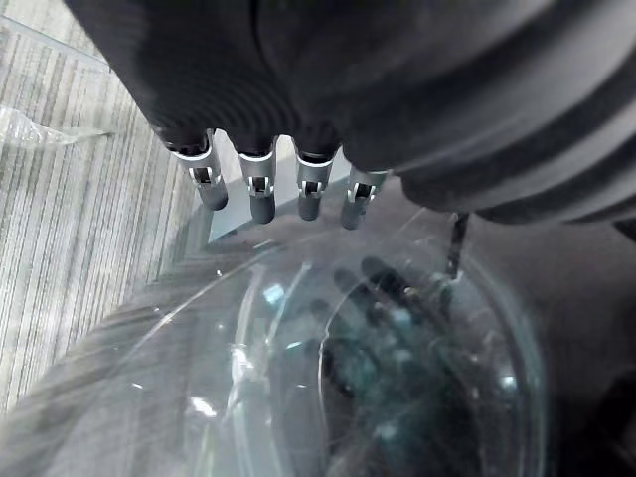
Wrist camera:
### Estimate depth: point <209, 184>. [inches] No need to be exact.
6

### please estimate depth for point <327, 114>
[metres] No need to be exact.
0.09

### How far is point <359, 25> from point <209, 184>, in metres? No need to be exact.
0.11

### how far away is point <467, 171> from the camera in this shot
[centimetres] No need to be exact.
7

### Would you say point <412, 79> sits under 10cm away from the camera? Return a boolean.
true

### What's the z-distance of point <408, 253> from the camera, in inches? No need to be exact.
16

